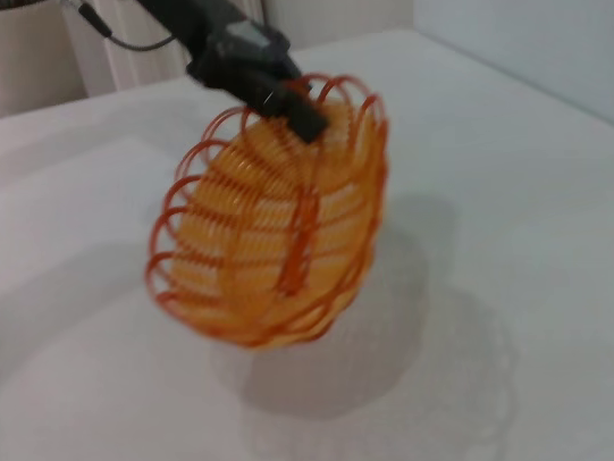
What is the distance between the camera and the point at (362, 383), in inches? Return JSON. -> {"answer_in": 13.7}
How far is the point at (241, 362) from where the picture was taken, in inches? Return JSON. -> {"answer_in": 14.6}
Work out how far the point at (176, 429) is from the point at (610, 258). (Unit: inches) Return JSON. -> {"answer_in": 10.6}
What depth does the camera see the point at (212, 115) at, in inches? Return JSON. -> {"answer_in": 26.2}
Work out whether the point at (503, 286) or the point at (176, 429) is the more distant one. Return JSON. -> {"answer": "point at (503, 286)"}
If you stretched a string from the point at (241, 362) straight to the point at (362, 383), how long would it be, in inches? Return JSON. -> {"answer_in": 2.7}
